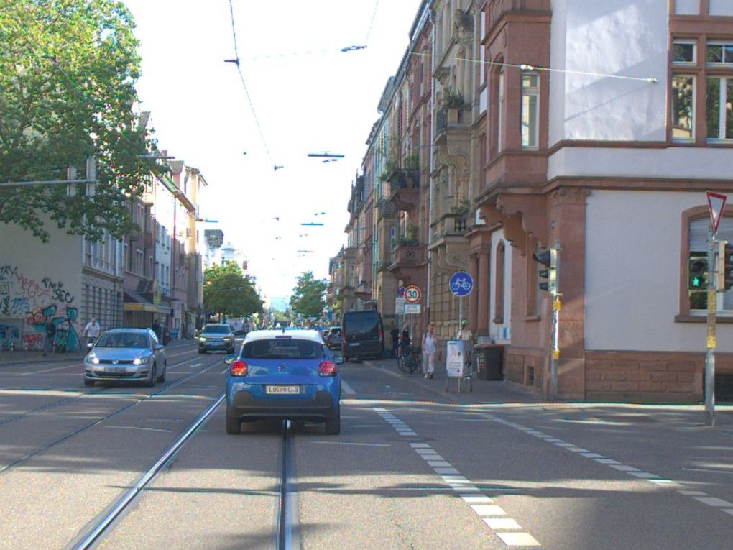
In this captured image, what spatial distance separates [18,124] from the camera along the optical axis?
6153cm

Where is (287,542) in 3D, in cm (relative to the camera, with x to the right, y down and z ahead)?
(-59, 189, 851)

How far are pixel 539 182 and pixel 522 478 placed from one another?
56.8 feet

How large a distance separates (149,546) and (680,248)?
68.7 ft

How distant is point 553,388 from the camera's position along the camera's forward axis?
26.3 metres

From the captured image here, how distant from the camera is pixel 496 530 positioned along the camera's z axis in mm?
8898

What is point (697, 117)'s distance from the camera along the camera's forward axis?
27487mm

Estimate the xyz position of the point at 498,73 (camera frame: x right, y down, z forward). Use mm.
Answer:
(3445, -5015, 30893)

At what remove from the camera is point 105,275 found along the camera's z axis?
68.8 m

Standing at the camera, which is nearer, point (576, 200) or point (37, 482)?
point (37, 482)

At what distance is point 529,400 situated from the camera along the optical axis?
86.2 ft

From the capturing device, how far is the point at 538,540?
847 cm

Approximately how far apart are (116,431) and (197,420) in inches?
99.2

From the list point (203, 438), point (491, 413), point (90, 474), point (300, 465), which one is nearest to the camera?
point (90, 474)

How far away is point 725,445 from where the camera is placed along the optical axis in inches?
671

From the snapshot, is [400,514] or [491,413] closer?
[400,514]

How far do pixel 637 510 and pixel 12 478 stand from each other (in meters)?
6.01

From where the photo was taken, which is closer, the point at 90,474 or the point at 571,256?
the point at 90,474

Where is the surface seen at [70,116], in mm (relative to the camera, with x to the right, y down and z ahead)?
(-13468, -6856, 52563)

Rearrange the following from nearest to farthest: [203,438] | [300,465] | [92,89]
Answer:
[300,465], [203,438], [92,89]

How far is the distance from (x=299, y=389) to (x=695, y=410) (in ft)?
36.9

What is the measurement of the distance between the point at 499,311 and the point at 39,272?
31957 millimetres

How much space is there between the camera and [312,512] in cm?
970
